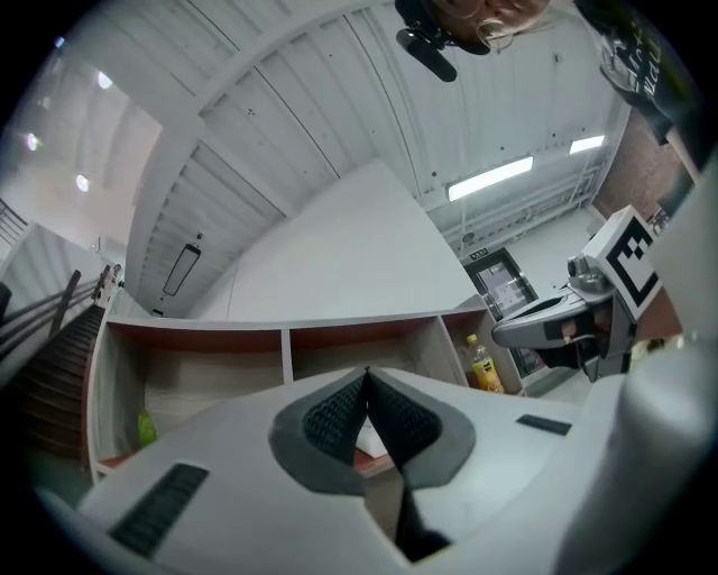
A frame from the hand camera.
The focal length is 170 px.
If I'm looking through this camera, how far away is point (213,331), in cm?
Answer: about 18.5 cm
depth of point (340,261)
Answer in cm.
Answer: about 101.0 cm
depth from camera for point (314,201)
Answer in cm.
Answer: about 148.4 cm
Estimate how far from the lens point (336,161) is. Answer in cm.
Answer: about 133.9 cm
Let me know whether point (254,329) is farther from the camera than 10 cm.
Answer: yes
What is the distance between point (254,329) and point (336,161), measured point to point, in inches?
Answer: about 65.2 in
